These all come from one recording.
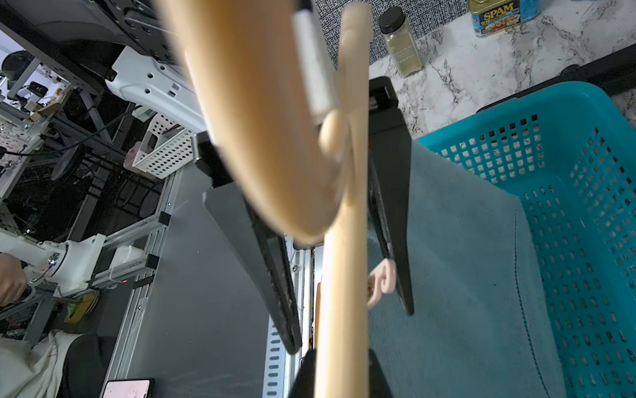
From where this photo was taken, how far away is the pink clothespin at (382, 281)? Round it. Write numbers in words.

fourteen centimetres

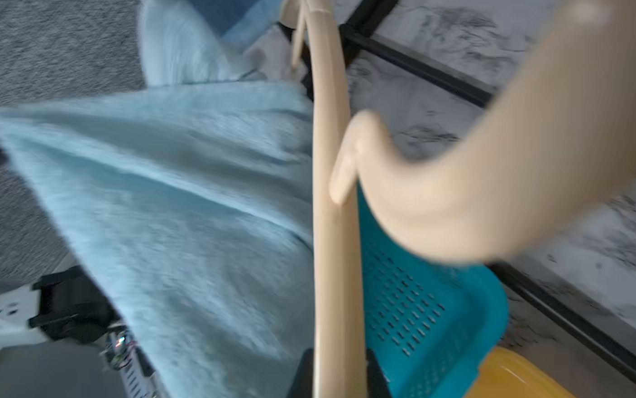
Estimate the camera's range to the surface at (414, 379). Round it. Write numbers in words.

thirty-one centimetres

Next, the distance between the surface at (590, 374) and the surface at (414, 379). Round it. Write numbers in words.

sixteen centimetres

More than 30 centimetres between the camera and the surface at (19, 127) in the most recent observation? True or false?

false

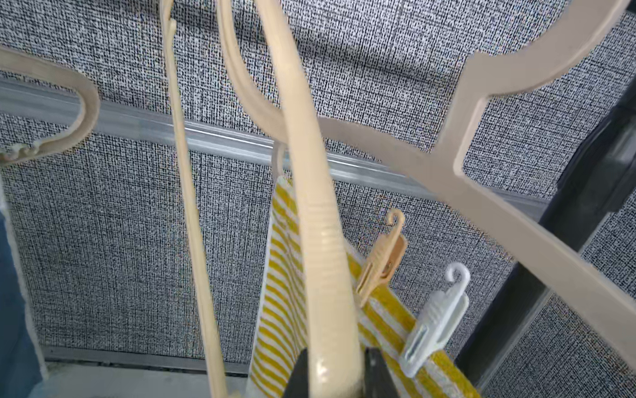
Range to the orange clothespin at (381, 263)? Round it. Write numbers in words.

twenty-one centimetres

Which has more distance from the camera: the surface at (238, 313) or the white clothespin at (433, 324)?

the surface at (238, 313)

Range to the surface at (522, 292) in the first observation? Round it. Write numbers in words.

twenty-eight centimetres

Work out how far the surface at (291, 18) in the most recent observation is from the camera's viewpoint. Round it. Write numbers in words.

thirty-nine centimetres

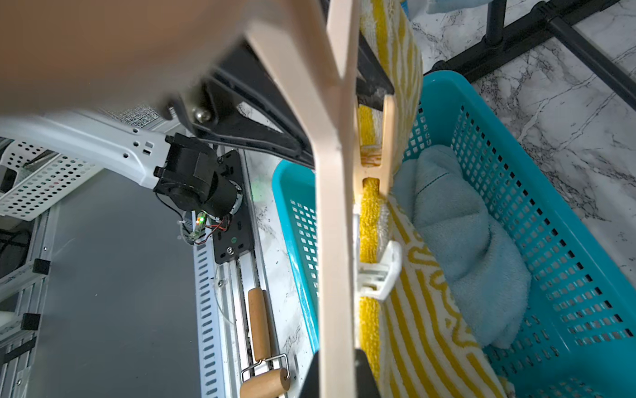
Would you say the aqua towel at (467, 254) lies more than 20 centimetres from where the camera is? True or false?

true

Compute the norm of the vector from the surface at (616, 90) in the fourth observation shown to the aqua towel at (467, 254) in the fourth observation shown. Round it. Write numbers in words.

twenty-eight centimetres

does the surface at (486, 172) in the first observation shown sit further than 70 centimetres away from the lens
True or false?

false

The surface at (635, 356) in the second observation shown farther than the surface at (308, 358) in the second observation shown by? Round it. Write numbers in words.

fifteen centimetres

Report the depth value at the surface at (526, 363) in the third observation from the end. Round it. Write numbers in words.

twenty-four centimetres

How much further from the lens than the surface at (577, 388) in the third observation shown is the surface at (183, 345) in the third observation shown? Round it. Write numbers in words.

eighteen centimetres

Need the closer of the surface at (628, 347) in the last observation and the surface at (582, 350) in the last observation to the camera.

the surface at (628, 347) in the last observation

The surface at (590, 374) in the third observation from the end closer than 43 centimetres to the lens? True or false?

true

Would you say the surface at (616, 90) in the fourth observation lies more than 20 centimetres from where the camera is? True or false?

true

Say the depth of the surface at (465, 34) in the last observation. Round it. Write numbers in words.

forty-nine centimetres

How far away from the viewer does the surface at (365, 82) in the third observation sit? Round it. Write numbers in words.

forty-two centimetres

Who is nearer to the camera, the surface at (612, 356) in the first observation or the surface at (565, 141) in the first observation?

the surface at (612, 356) in the first observation

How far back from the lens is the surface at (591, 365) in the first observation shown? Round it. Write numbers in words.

twenty-six centimetres

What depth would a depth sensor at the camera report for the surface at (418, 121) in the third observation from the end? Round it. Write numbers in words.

forty-three centimetres

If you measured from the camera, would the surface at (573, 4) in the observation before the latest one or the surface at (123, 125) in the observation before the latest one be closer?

the surface at (573, 4) in the observation before the latest one

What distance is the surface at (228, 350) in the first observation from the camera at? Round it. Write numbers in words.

fifty-three centimetres

